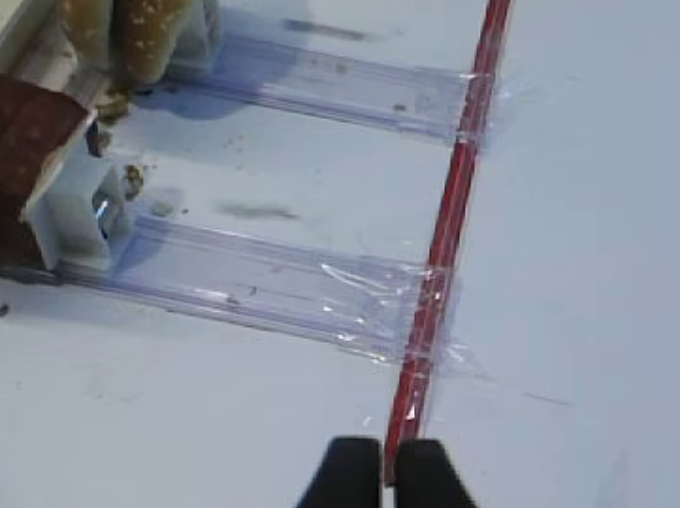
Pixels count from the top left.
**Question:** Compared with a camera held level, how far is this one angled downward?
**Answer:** 54 deg.

